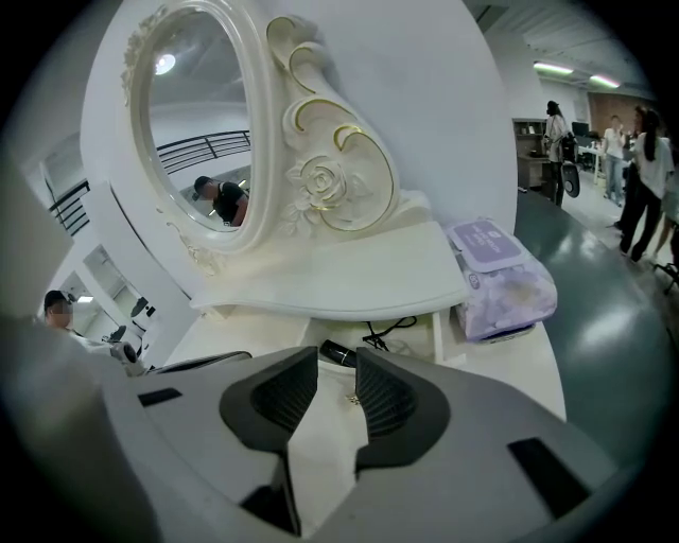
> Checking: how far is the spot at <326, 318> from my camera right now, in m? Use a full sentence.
The distance between the lens and the spot at <326, 318> is 0.160 m.
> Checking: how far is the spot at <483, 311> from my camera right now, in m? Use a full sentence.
The distance between the lens and the spot at <483, 311> is 0.110 m.
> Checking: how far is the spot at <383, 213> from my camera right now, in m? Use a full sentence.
The distance between the lens and the spot at <383, 213> is 0.200 m.
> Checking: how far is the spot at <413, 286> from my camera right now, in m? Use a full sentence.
The distance between the lens and the spot at <413, 286> is 0.132 m.
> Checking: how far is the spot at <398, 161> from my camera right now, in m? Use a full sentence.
The distance between the lens and the spot at <398, 161> is 0.171 m.
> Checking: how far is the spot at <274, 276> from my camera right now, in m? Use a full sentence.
The distance between the lens and the spot at <274, 276> is 0.276 m.
